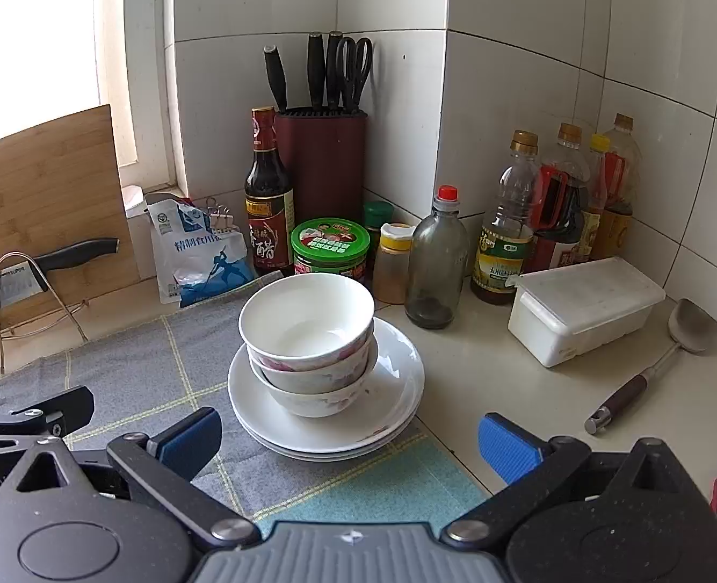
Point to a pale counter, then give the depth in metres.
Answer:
[498,382], 0.407 metres

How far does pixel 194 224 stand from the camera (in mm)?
512

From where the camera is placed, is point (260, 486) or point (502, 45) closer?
point (260, 486)

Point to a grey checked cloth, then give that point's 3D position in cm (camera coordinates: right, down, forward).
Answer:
(111, 372), at (-28.9, 9.1, 39.5)

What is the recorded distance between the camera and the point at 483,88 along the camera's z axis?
0.415 m

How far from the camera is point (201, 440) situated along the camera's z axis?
0.104 m

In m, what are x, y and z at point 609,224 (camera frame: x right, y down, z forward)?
(0.406, -0.114, 0.548)

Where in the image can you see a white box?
(579, 310)

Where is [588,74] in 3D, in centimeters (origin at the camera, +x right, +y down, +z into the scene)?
(37.2, -35.7, 49.6)

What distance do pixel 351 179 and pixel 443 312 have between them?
23.2 cm

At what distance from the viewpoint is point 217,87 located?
1.604ft

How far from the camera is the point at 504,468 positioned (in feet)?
0.334

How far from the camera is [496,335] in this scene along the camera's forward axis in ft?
1.558

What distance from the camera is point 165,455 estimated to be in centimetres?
8.6

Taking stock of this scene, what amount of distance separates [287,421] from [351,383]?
0.266ft

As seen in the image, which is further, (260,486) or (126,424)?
(126,424)

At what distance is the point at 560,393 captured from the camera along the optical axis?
39.3 cm

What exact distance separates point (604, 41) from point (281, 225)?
0.623 metres

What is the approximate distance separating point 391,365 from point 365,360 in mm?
81

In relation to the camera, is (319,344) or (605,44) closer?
(319,344)
